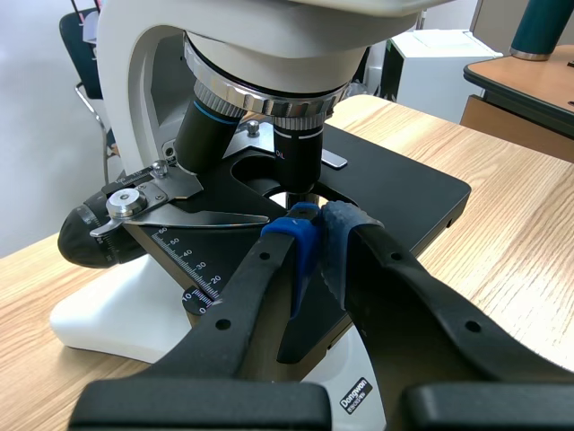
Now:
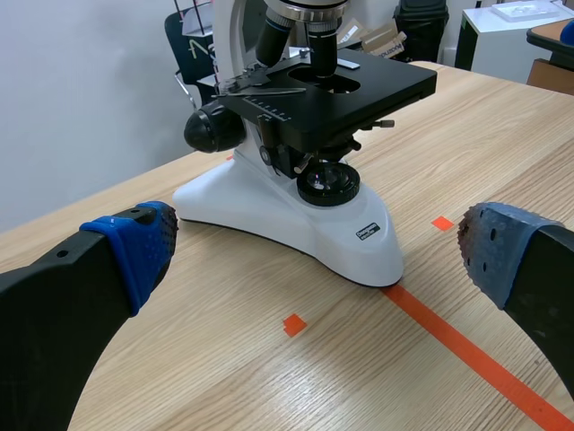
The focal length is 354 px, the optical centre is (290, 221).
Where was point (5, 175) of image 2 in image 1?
out of view
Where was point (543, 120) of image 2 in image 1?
[508, 178]
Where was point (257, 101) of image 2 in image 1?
[181, 248]
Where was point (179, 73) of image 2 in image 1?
[81, 85]
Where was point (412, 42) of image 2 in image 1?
hidden
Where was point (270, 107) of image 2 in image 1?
[206, 268]
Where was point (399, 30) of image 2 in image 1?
hidden
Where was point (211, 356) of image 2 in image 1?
out of view
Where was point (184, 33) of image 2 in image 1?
[85, 39]
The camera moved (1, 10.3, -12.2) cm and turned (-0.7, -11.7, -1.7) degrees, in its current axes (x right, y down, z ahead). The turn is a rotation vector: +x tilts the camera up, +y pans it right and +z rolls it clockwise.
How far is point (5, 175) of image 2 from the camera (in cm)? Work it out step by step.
In image 1: out of view, so can't triangulate
Estimated depth ≈ 122.6 cm
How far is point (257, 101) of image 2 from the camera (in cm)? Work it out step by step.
In image 1: (181, 248)
Lens distortion: small
Corrected for the turn = (181, 248) rotated by (0.7, 11.7, 1.7) degrees = (256, 241)
Disparity in y = 241 − 101 = 140 px
Pixels from centre = 241 − 221 = 20 px
Depth = (focal length × move down − pixels from centre × move ahead) ÷ disparity = (354 × 10.3 − 20 × (-12.2)) ÷ 140 = (3646.2 − (-244)) ÷ 140 = 3890.2 ÷ 140 = 27.8 cm
